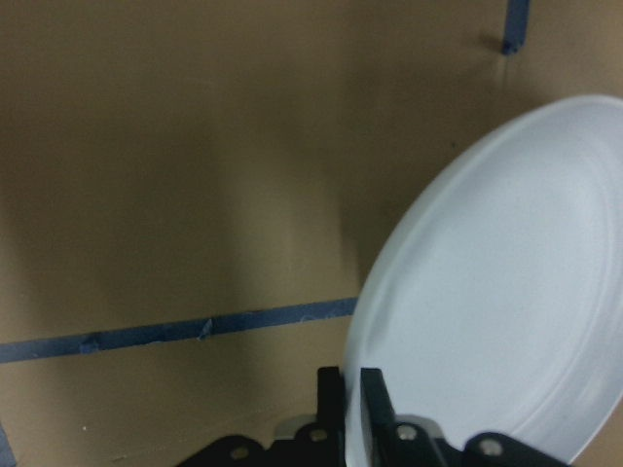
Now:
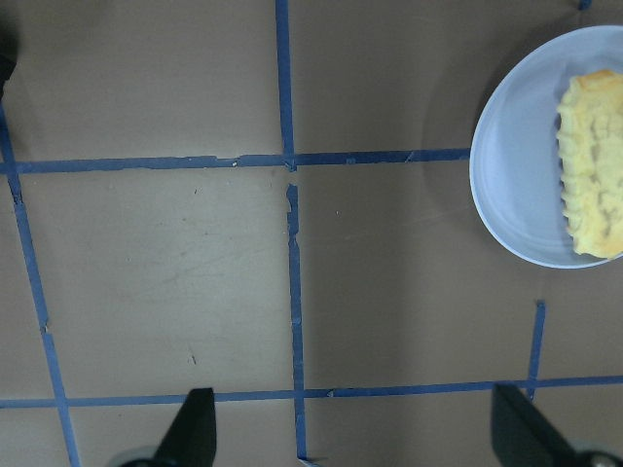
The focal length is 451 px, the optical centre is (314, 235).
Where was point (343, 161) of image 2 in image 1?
[75, 350]
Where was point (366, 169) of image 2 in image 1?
[126, 356]
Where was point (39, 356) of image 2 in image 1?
out of view
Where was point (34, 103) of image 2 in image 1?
out of view
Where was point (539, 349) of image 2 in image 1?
out of view
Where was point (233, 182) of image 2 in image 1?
out of view
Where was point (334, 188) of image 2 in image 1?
[69, 392]
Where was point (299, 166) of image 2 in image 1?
out of view
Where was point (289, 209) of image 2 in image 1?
out of view
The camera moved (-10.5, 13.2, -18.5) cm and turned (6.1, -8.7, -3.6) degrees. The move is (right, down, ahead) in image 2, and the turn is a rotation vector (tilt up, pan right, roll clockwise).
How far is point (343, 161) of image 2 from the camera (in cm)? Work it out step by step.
In image 1: (75, 350)
Lens distortion: small
Corrected for the turn = (75, 350) rotated by (-6.1, 8.7, 3.6) degrees = (143, 380)
Disparity in y = 380 - 161 = 219 px
Pixels from centre = 380 - 235 = 145 px
Depth = (focal length * move down - pixels from centre * move ahead) / disparity = (451 * 13.2 - 145 * (-18.5)) / 219 = (5953.2 - (-2682.5)) / 219 = 8635.7 / 219 = 39.4 cm
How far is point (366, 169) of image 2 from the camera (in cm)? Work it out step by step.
In image 1: (126, 356)
Lens distortion: small
Corrected for the turn = (126, 356) rotated by (-6.1, 8.7, 3.6) degrees = (189, 392)
Disparity in y = 392 - 169 = 223 px
Pixels from centre = 392 - 235 = 157 px
Depth = (focal length * move down - pixels from centre * move ahead) / disparity = (451 * 13.2 - 157 * (-18.5)) / 223 = (5953.2 - (-2904.5)) / 223 = 8857.7 / 223 = 39.7 cm
